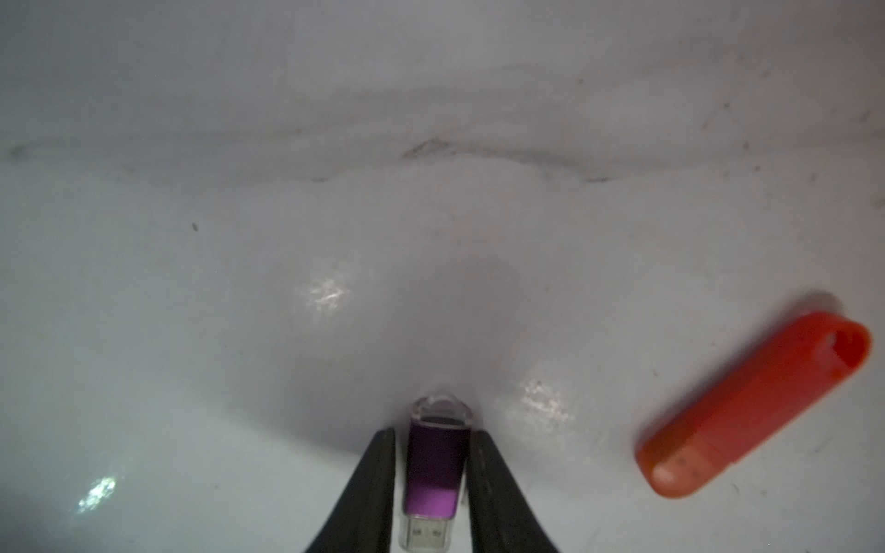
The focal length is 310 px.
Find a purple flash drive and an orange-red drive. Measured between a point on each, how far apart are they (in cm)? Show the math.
Purple flash drive: pixel (440, 415), depth ≈ 9.0 cm
Orange-red drive: pixel (733, 427), depth ≈ 8.4 cm
Gap in the image plane ≈ 7.9 cm
Depth gap = 9.0 − 8.4 = 0.6 cm
Distance = √(gap in the image plane² + depth gap²) = √(7.9² + 0.6²) = 7.9 cm
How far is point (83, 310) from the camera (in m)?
0.084
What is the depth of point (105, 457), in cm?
9.8
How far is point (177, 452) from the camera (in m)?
0.097
